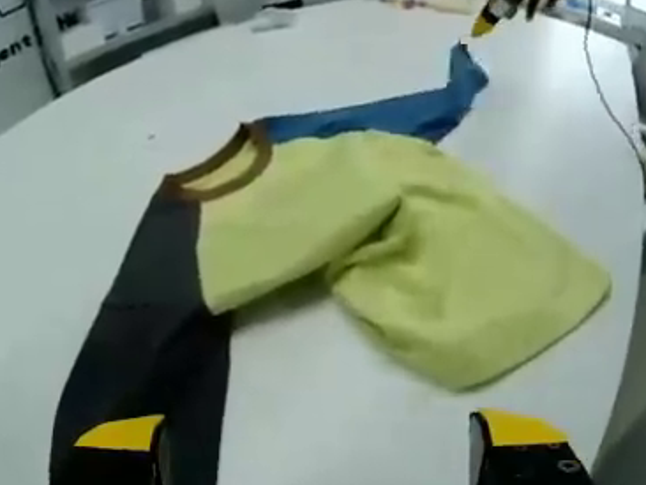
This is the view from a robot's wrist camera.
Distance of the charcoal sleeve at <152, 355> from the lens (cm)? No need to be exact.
23

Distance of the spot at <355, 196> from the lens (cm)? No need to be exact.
28

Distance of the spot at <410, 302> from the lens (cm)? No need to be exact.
25

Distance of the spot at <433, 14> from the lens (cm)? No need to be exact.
108

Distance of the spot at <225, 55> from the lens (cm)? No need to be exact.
76

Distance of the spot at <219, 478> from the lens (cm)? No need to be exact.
17

